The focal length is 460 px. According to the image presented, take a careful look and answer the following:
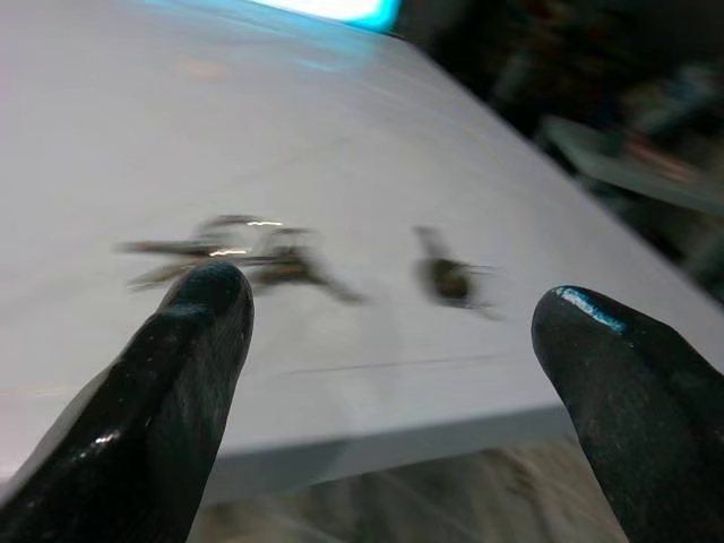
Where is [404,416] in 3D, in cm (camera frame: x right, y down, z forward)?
(1.8, 6.5, 21.0)

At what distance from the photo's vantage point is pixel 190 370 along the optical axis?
0.067 metres

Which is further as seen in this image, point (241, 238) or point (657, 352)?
point (241, 238)

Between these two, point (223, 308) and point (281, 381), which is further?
point (281, 381)

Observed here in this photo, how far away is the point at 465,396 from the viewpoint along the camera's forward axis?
0.756ft

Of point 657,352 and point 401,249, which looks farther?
point 401,249

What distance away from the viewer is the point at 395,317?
25.8 cm

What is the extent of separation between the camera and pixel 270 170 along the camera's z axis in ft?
1.112

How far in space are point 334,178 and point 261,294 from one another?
0.150 m

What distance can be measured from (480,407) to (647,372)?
16.7 cm

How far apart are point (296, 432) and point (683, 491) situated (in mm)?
149

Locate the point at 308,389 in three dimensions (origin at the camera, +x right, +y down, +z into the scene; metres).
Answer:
(-0.026, 0.052, 0.206)

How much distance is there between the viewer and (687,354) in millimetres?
71

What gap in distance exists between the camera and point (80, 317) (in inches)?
7.88

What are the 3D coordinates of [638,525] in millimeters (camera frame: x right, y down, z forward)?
(42, 39, 71)

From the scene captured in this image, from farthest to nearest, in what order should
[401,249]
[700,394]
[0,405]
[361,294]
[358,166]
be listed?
[358,166], [401,249], [361,294], [0,405], [700,394]

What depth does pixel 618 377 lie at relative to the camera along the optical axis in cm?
7.6

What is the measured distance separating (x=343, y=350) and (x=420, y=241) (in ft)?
0.399

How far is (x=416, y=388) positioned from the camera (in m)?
0.225

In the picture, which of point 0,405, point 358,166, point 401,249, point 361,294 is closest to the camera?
point 0,405

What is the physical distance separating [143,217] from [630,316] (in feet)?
0.824

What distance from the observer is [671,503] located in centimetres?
6.4
